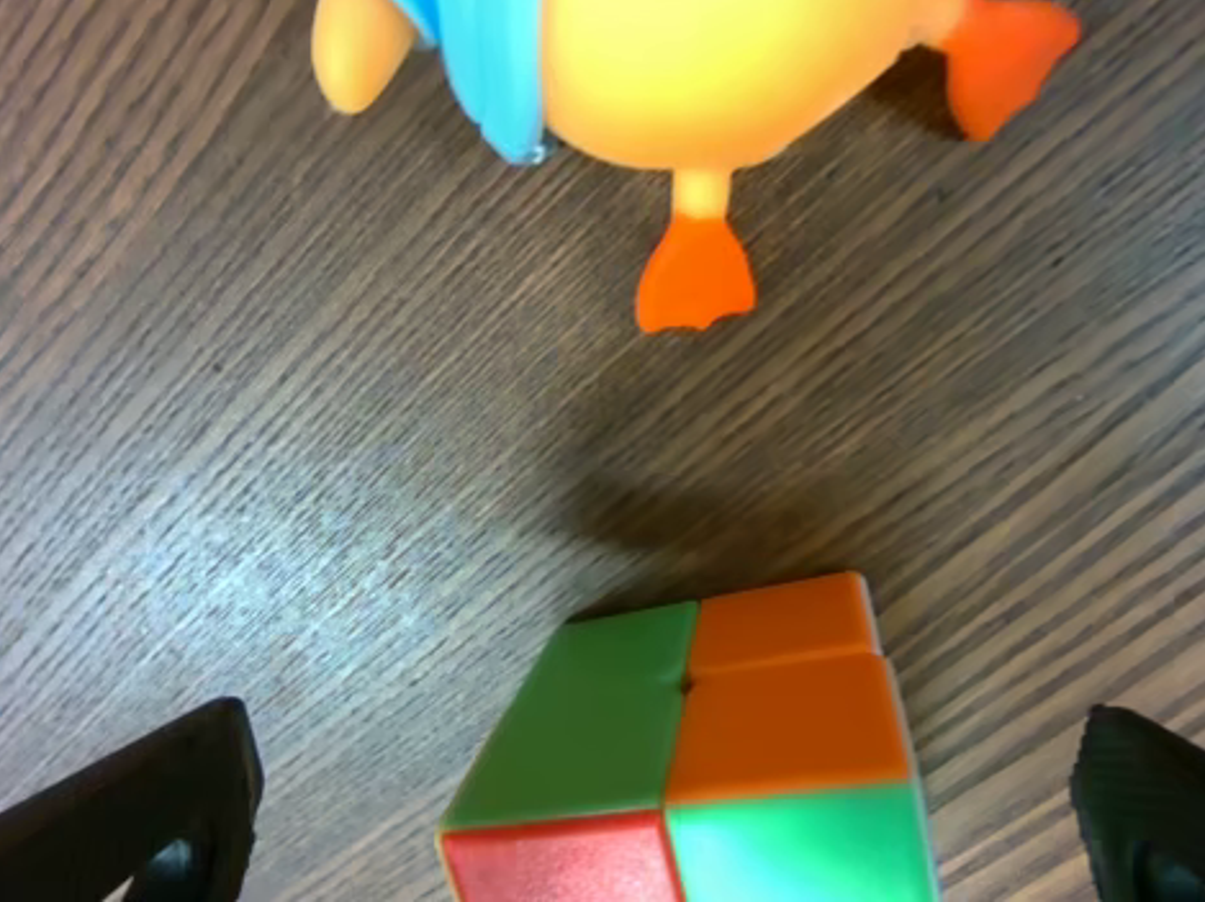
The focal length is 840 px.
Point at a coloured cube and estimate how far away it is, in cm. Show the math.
Location: (694, 769)
Opposite edges: (448, 810), (905, 733)
Apparent size = √((905 − 448)² + (810 − 733)²) = 463 px
Physical size ≈ 5.0 cm
Distance from the camera = focal length × physical size / apparent size = 840 × 5.0 / 463 = 9.1 cm
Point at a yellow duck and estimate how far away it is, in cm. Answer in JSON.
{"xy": [677, 70], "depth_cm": 7.8}
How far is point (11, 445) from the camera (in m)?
0.141
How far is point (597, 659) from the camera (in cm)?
11.9
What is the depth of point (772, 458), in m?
0.123
